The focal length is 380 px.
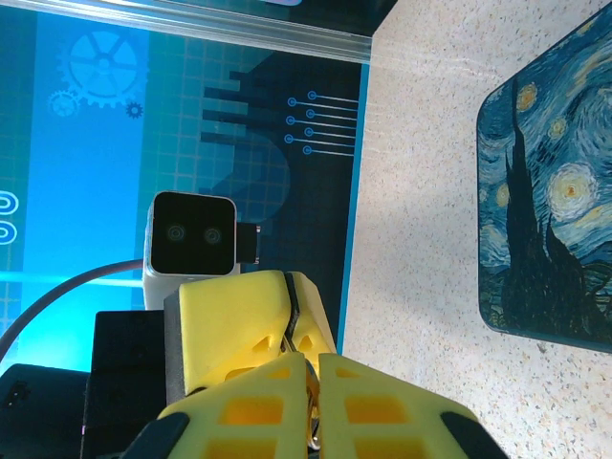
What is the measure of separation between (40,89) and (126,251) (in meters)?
0.330

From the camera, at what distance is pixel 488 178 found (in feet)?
0.665

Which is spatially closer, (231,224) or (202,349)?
(202,349)

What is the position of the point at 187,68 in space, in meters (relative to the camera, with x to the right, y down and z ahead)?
(-0.228, -0.315, 0.709)

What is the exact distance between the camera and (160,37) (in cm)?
69.8

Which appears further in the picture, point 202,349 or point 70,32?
point 70,32

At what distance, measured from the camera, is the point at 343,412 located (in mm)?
64

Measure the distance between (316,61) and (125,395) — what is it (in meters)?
0.732

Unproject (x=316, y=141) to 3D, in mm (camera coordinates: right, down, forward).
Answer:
(17, -187, 758)

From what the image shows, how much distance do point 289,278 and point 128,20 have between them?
763 mm

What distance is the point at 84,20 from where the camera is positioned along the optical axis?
676mm

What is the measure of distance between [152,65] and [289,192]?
0.351 m

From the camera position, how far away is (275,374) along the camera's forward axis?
78mm

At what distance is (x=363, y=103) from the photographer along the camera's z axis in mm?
741

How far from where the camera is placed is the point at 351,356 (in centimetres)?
65.1

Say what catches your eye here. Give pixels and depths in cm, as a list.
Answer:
- painted box [554, 191]: 15.8 cm

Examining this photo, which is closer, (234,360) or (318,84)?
(234,360)

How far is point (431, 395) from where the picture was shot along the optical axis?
0.068m
